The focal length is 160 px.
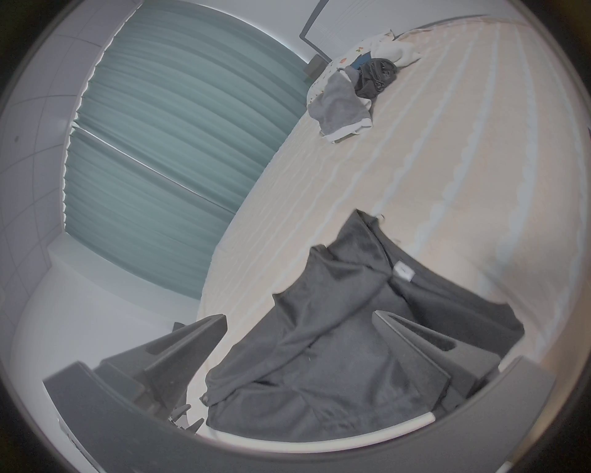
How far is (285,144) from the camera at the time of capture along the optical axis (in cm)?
105.8

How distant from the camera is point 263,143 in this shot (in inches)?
54.91

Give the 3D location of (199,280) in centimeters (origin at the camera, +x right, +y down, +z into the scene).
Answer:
(-136.7, 62.8, 203.7)

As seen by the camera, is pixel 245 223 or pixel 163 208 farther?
pixel 163 208

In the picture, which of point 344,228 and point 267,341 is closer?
point 344,228

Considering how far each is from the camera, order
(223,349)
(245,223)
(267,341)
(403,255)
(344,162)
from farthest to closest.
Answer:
1. (245,223)
2. (223,349)
3. (344,162)
4. (267,341)
5. (403,255)

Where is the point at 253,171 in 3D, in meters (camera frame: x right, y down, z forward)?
(-0.420, -0.657, 1.509)

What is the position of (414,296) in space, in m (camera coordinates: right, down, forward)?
(0.102, 0.051, 0.112)

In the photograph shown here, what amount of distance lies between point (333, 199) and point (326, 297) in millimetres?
179

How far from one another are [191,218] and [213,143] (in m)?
0.844

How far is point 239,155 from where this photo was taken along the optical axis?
139.7 cm

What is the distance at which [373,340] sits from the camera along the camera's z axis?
0.391 ft

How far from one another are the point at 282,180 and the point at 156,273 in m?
2.320

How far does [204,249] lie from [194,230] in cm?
28.1

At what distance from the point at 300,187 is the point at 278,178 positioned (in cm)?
29.6

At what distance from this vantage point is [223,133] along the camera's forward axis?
4.112 ft

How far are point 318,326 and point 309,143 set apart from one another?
601 mm

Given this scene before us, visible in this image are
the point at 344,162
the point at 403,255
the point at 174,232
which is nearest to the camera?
the point at 403,255

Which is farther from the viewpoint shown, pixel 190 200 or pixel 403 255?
pixel 190 200

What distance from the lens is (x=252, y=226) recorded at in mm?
681

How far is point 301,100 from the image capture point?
4.194ft

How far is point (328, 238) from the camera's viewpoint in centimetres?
25.5

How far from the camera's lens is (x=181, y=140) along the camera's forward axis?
1.161 metres
